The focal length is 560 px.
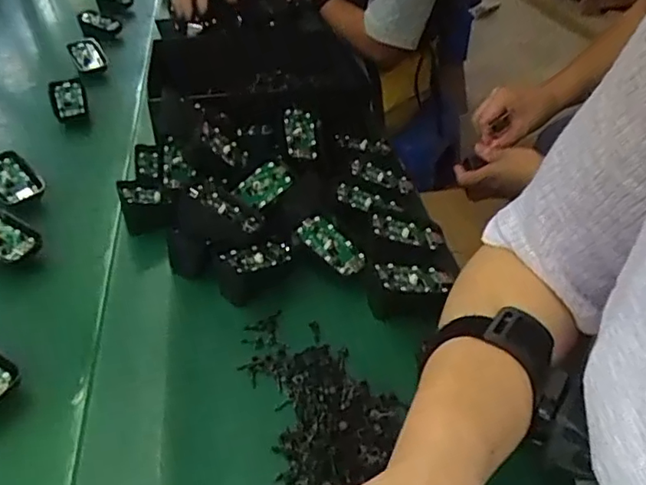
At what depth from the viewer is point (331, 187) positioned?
52.3 cm

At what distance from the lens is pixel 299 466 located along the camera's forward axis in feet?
1.128

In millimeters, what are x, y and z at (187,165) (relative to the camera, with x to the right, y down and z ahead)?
(-127, -72, 525)

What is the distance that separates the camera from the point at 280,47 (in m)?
0.881

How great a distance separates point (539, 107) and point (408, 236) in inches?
17.57

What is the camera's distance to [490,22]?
2380 mm

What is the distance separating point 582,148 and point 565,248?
59 mm

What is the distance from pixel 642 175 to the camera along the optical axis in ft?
0.831

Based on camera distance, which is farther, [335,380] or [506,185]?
[506,185]

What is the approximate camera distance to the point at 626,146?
256 mm

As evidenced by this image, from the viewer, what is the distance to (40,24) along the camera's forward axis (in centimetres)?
129.7

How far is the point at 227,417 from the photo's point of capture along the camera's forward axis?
1.212 ft

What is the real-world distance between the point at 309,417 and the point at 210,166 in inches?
9.99

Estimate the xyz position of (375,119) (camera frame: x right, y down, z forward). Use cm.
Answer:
(10.1, -23.5, 107.2)

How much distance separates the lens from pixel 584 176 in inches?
11.17

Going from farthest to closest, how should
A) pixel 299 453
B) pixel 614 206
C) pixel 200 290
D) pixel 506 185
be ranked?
pixel 506 185 → pixel 200 290 → pixel 299 453 → pixel 614 206

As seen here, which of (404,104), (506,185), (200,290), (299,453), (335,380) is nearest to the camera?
(299,453)

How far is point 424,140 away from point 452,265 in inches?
29.93

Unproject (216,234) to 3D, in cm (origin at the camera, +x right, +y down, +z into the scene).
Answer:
(-8.7, -0.7, 46.0)

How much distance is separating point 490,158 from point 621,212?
1.817 ft

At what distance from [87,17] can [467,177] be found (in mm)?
655

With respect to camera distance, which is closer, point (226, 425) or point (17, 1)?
point (226, 425)

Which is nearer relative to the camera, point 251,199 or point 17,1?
point 251,199
